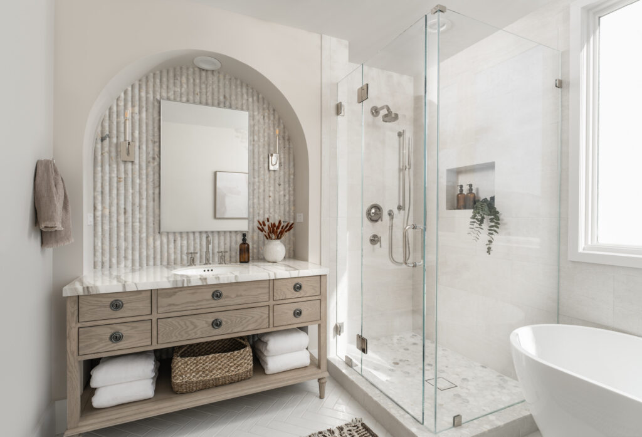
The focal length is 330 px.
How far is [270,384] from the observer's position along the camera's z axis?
2.05 m

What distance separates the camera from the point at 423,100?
1709 millimetres

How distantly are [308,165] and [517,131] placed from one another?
1408mm

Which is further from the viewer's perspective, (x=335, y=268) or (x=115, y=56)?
(x=335, y=268)

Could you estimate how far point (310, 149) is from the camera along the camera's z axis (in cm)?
255

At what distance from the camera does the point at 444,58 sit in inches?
65.4

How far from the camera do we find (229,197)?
2525 millimetres

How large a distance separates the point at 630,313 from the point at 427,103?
5.23 ft

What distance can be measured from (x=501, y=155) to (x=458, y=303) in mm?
910

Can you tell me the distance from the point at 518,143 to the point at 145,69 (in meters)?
2.46

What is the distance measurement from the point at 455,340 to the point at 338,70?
2129 millimetres

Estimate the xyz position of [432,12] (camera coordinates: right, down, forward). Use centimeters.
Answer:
(56, -102, 164)

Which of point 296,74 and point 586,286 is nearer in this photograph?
point 586,286

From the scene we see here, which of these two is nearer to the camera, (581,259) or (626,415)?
(626,415)

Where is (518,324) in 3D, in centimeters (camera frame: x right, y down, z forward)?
(122, 66, 204)

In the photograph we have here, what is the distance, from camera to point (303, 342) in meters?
2.24

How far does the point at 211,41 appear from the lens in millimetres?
2207

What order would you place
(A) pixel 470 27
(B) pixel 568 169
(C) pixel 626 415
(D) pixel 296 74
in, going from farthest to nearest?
(D) pixel 296 74 → (B) pixel 568 169 → (A) pixel 470 27 → (C) pixel 626 415

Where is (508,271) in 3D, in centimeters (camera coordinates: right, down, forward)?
(115, 32, 201)

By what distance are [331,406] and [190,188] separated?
1782 mm

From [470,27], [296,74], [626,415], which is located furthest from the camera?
[296,74]

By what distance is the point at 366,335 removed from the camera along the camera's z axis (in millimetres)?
2281

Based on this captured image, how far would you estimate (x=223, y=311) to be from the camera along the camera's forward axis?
1921 mm
